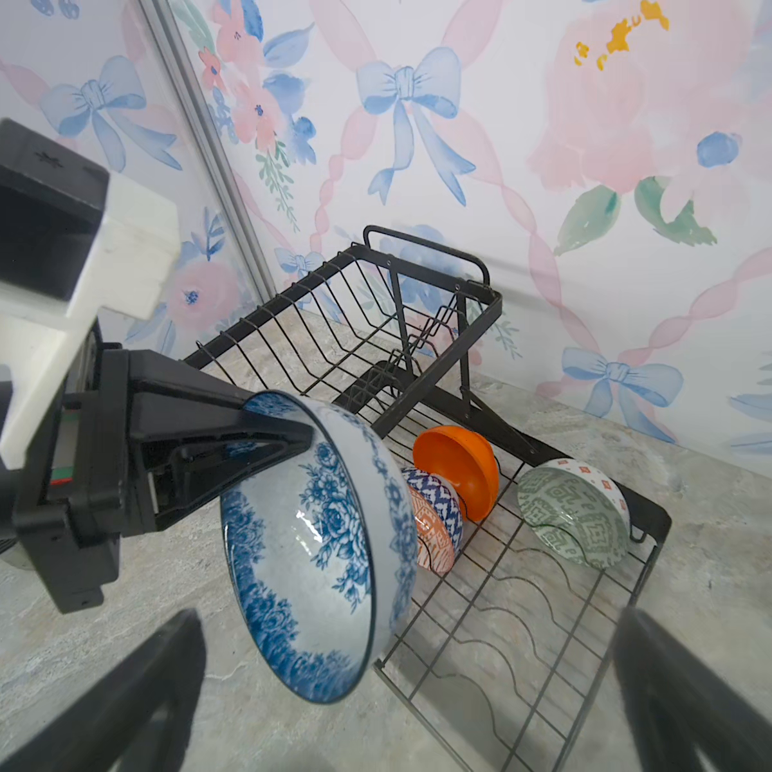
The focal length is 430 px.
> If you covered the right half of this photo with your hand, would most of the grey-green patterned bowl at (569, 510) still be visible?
No.
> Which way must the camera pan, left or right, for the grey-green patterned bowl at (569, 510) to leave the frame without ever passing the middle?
Left.
